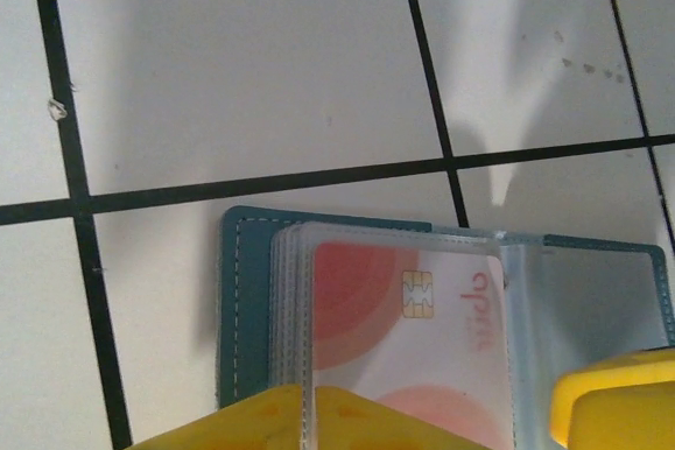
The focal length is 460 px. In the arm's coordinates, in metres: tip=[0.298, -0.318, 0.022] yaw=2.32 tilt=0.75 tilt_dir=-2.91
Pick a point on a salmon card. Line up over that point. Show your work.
Salmon card: pixel (409, 331)
Going straight down, the gripper lands at: (280, 398)
Offset right in the picture ≈ 0.026 m
Offset up in the picture ≈ 0.015 m
Picture right, in the arm's axes = (cos(yaw), sin(yaw)) = (cos(2.32), sin(2.32)) = (-0.681, 0.732)
Picture up, in the arm's axes = (-sin(yaw), cos(yaw)) = (-0.732, -0.681)
Move = offset right × picture right + offset up × picture up = 0.026 × (-0.681, 0.732) + 0.015 × (-0.732, -0.681) = (-0.029, 0.009) m
Goal = tip + move = (0.298, -0.318) + (-0.029, 0.009) = (0.269, -0.309) m
Length of the move = √((-0.029)² + 0.009²) = 0.030 m
Lined up before moving (within 0.02 m)? 0.030 ≥ 0.02, so no
